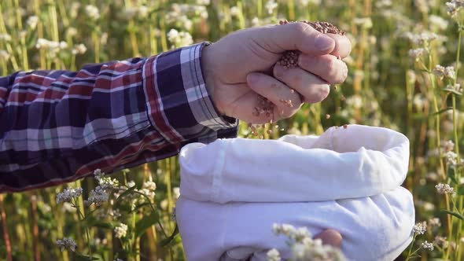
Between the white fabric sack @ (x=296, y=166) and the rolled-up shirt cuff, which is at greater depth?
rolled-up shirt cuff
